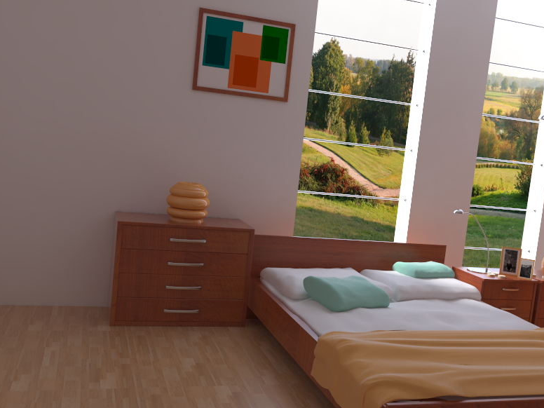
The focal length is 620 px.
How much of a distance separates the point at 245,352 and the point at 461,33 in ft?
9.17

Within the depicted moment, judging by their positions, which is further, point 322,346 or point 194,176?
point 194,176

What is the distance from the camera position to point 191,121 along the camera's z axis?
13.3 feet

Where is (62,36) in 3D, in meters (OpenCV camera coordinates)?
(-1.25, -1.00, 3.78)

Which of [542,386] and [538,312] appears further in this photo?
[538,312]

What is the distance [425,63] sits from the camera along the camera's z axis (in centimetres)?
451

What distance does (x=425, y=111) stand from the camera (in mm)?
4508

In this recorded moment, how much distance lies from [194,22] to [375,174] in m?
3.25

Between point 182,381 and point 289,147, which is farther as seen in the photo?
point 289,147

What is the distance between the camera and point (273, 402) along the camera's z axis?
110 inches

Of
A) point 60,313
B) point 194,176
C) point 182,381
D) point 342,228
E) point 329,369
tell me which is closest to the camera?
point 329,369

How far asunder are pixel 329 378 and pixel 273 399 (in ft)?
1.13

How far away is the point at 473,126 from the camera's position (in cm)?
464

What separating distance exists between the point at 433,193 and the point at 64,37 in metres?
2.74

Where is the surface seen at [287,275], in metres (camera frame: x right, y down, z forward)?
(0.09, 0.42, 3.68)

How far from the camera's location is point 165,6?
3918mm

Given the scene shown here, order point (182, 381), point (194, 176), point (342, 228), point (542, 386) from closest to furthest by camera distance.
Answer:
1. point (542, 386)
2. point (182, 381)
3. point (194, 176)
4. point (342, 228)

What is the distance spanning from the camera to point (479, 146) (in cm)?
670

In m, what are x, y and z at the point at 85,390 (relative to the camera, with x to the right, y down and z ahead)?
(-0.82, 0.81, 2.75)

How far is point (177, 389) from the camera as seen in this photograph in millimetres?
2850

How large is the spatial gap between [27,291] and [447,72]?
3.24 m

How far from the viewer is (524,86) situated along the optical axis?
661cm

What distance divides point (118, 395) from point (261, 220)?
70.7 inches
